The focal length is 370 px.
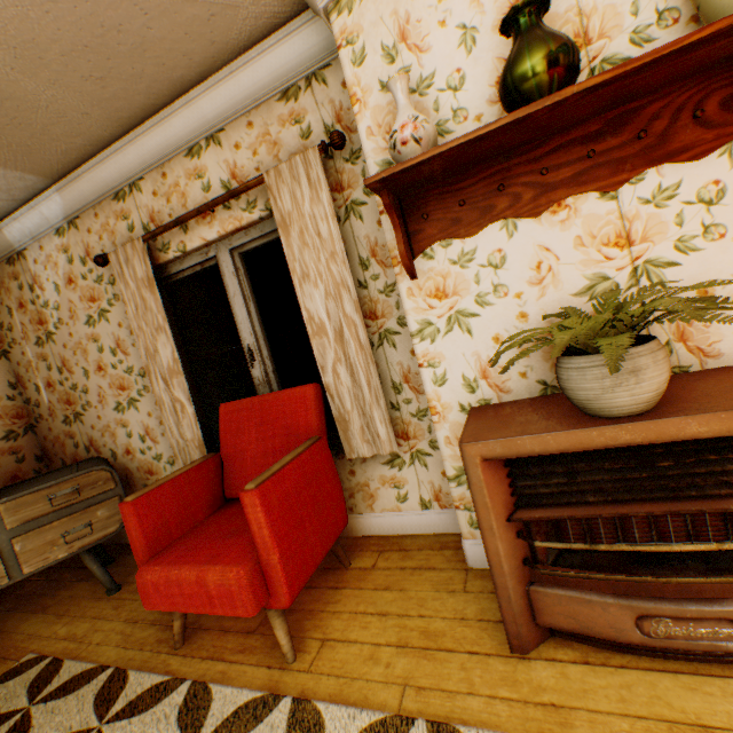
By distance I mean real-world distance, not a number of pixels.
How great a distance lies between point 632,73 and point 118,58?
2.49m

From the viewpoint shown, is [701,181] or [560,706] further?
[701,181]

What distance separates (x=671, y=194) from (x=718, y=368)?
719 millimetres

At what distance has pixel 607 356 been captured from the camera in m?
1.00

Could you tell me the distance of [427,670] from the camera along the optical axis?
1.51m

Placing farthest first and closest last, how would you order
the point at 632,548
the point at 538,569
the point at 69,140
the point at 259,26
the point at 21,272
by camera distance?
the point at 21,272, the point at 69,140, the point at 259,26, the point at 538,569, the point at 632,548

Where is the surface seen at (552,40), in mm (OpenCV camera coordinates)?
(641, -1123, 1263)

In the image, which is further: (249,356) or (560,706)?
(249,356)

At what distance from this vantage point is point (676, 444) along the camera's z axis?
4.04 ft

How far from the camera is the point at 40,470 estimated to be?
387 centimetres

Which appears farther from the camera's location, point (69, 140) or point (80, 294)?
point (80, 294)

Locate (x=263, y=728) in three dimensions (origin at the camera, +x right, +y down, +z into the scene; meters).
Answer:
(-0.40, 1.41, 1.42)

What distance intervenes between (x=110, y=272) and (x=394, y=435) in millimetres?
2723

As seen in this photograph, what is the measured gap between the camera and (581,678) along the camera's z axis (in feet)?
4.35

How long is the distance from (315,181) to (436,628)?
8.01ft

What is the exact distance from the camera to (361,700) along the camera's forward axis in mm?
1462

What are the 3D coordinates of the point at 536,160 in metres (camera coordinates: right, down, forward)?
(0.73, -0.88, 1.58)

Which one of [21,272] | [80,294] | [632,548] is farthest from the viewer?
[21,272]

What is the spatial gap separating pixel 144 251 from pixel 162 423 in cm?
143

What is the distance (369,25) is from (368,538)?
2947mm

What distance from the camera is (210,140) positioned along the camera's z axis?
2.51 metres

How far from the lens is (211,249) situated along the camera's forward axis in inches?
109

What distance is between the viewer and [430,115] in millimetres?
1701
